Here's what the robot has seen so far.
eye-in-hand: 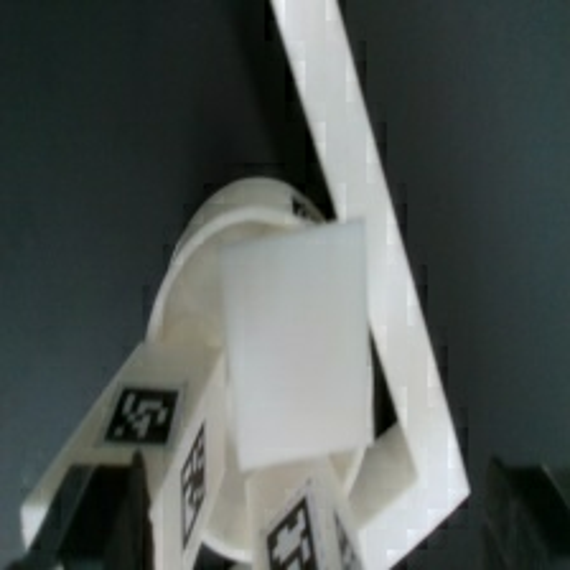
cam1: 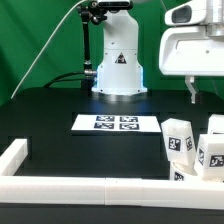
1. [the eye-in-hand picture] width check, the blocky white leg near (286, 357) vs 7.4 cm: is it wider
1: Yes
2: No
2
